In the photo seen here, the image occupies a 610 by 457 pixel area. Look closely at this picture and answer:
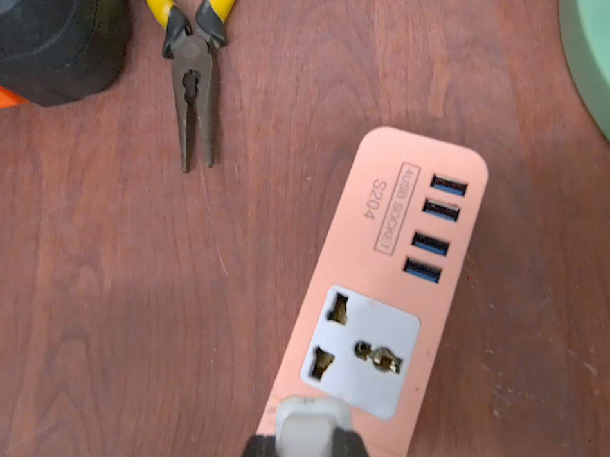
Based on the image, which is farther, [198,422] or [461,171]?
[198,422]

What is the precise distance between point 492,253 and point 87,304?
196mm

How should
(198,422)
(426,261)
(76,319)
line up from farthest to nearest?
(76,319) > (198,422) > (426,261)

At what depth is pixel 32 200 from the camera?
9.73 inches

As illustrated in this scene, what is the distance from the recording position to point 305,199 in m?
0.210

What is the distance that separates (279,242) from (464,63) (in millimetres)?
121

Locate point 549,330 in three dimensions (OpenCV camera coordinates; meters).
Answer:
(0.097, 0.037, 0.171)

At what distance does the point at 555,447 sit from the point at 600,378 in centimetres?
3.0

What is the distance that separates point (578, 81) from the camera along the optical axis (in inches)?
7.32

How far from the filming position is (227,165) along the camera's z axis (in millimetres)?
225

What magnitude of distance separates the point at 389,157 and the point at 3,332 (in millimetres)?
214

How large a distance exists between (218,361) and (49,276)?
0.350 ft

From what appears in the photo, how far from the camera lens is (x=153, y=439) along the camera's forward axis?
19.6cm

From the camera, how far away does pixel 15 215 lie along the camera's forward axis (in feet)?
0.810

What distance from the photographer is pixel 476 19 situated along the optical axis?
0.212 m

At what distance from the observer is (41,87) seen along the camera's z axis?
22.7 cm

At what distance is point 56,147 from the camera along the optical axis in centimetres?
25.3

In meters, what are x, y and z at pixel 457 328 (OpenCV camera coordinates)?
(0.063, 0.038, 0.179)

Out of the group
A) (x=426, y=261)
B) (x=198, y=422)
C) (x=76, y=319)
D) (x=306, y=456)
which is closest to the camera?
(x=306, y=456)

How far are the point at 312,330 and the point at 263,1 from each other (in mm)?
181

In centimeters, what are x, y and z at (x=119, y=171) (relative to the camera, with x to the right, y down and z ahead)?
(-10.2, -3.0, 23.8)

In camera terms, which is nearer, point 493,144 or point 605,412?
point 605,412

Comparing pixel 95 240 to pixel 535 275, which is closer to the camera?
pixel 535 275
